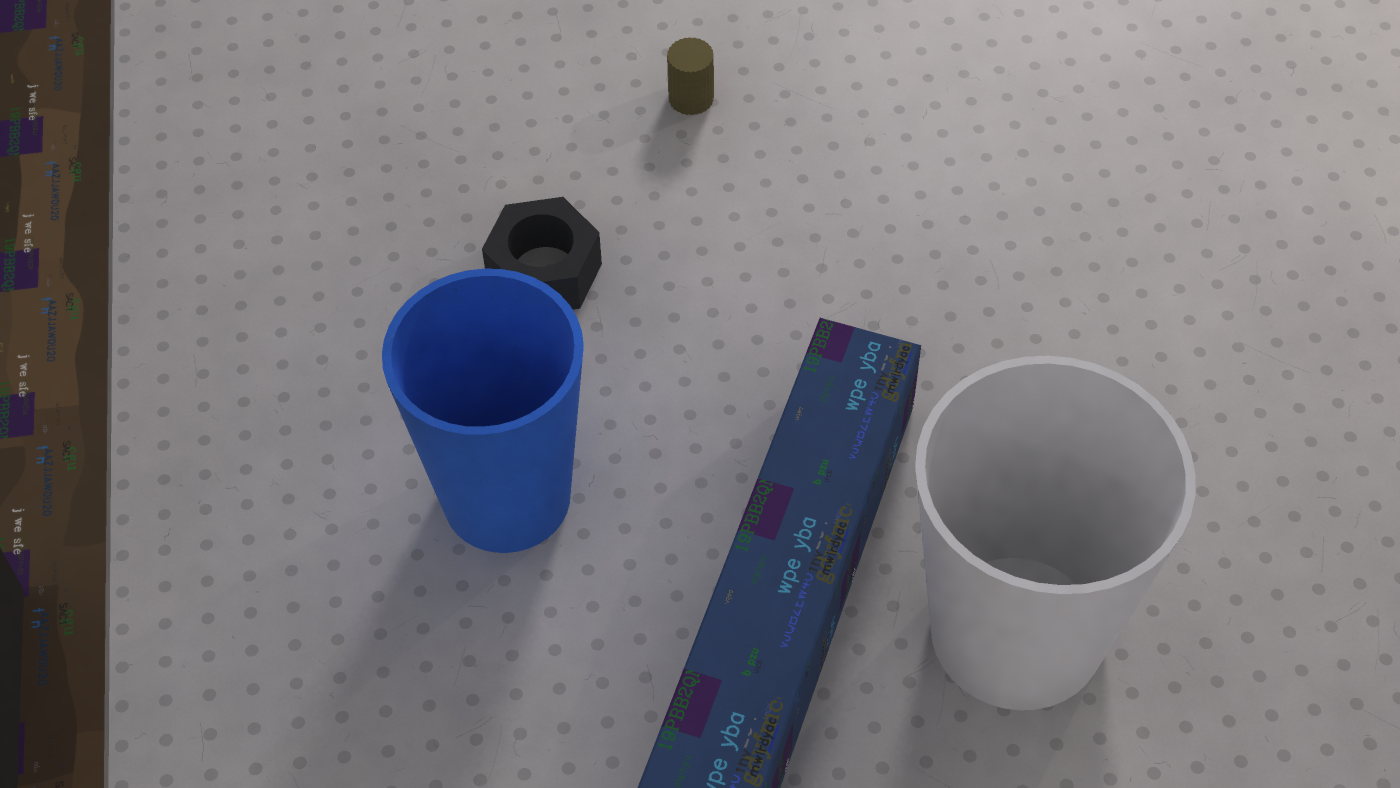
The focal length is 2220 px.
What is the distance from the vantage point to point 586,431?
2.655 ft

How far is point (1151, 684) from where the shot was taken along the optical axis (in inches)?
29.57

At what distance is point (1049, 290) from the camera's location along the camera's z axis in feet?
2.762

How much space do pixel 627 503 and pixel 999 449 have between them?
142 mm

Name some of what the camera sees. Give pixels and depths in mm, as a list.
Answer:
- cup (1047, 514): 752 mm
- nut (547, 231): 847 mm

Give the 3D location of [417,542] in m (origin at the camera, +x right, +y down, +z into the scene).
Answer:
(-0.100, 0.052, 0.784)

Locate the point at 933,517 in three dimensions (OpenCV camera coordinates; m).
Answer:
(0.070, 0.037, 0.666)

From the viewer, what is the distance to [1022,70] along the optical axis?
90.3cm

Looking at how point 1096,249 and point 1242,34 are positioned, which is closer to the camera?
point 1096,249

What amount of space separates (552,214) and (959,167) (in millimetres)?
164

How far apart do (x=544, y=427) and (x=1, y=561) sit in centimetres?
120.0

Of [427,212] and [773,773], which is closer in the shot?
[773,773]

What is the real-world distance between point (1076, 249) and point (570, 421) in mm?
233

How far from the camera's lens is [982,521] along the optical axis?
29.65 inches

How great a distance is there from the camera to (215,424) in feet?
2.666

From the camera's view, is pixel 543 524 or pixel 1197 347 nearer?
pixel 543 524

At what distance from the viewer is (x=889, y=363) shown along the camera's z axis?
2.540 ft

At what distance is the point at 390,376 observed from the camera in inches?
28.00
